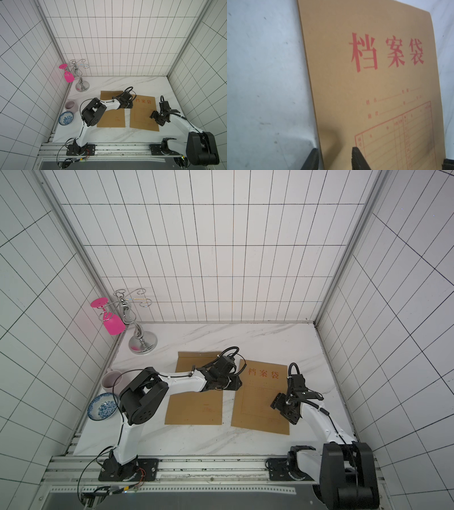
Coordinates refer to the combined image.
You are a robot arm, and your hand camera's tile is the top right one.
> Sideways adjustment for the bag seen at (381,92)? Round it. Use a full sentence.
To be in line with the bag seen at (381,92), the fingertips should slide 6 centimeters to the right.
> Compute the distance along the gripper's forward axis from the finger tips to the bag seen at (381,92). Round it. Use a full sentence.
Ignoring sideways offset, the bag seen at (381,92) is ahead of the fingertips along the approach axis by 6 centimeters.
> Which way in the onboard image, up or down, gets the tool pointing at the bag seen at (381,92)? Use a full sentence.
To point straight at the bag seen at (381,92), the robot's hand shifts in its camera picture up.
